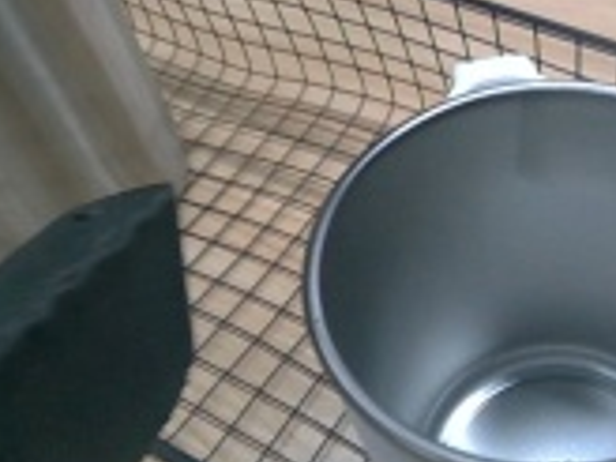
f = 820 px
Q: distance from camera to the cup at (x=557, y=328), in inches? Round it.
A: 8 in
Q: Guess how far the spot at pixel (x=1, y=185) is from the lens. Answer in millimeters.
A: 267 mm
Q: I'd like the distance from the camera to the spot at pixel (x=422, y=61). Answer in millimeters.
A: 334 mm
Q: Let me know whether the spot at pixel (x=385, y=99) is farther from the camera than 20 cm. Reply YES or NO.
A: YES
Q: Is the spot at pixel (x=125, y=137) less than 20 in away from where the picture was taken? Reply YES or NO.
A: YES
